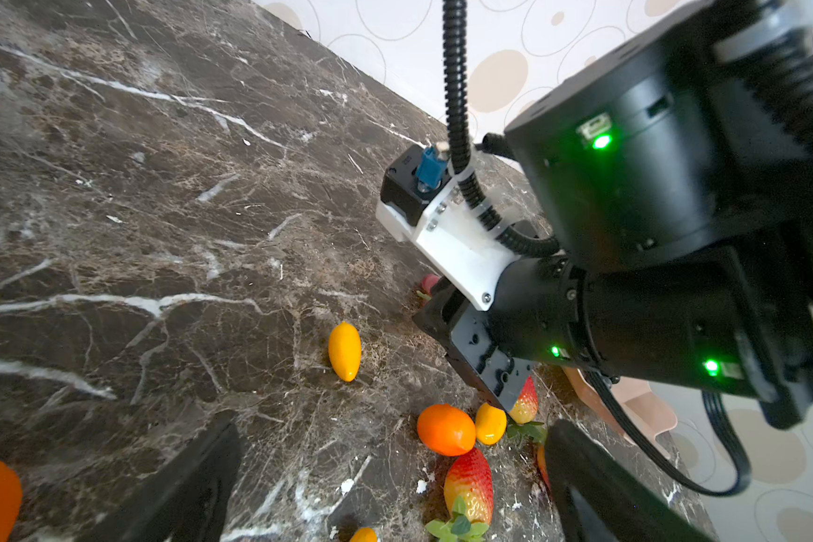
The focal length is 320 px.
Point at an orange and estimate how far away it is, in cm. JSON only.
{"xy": [446, 427], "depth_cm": 23.1}
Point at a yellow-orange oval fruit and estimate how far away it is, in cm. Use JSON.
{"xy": [345, 337], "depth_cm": 22.8}
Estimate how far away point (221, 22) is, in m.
0.33
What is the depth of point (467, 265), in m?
0.18
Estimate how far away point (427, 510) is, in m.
0.23
